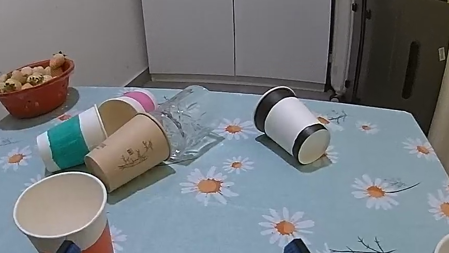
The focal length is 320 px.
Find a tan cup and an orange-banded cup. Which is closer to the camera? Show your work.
Tan cup: pixel (138, 145), depth ≈ 35.6 cm
Orange-banded cup: pixel (64, 207), depth ≈ 24.8 cm
Compare the depths: 24.8 < 35.6
Closer: orange-banded cup
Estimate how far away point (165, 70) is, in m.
1.789
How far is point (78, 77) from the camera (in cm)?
124.4
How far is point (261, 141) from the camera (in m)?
0.435
